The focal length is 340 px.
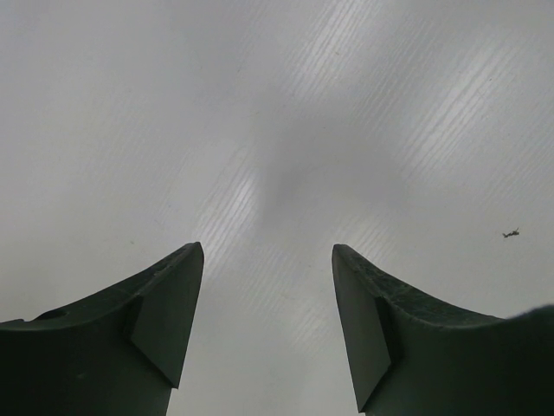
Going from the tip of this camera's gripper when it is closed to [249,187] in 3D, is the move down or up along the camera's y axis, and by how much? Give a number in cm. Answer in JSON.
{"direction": "up", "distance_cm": 3.6}

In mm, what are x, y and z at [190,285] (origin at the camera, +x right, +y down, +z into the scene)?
(-35, 29, 134)

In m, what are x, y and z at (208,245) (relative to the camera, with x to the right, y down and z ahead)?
(-0.057, 0.026, 0.272)

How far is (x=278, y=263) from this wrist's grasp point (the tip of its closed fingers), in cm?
12.5

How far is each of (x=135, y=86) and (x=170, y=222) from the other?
0.348ft

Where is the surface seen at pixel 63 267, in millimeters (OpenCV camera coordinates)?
(-181, 46, 282)

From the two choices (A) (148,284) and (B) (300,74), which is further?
(B) (300,74)

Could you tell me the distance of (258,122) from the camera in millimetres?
253

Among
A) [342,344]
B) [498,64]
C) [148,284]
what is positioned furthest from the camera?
[342,344]

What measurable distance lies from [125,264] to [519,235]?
315 mm

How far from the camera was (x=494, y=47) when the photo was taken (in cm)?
23.7

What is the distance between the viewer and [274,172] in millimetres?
259

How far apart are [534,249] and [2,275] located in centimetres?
43.7

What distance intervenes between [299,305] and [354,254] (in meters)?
0.164

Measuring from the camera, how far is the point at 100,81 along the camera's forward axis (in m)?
0.254

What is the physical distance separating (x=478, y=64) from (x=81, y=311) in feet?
0.917

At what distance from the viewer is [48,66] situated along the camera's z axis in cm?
25.4

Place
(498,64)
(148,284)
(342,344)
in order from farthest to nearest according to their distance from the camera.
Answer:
1. (342,344)
2. (498,64)
3. (148,284)

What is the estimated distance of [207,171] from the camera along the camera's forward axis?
0.856ft

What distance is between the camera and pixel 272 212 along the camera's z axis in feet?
0.867

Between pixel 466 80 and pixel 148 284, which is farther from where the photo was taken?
pixel 466 80

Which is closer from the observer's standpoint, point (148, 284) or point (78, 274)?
point (148, 284)

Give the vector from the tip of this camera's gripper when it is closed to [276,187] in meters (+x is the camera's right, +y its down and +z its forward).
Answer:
(0.004, -0.036, 0.111)

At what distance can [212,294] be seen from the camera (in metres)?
0.279

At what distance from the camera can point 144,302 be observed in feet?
0.290

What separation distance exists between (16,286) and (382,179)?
0.317 meters

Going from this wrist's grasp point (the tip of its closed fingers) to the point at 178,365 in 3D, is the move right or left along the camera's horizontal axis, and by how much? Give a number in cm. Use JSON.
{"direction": "left", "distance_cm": 3.0}
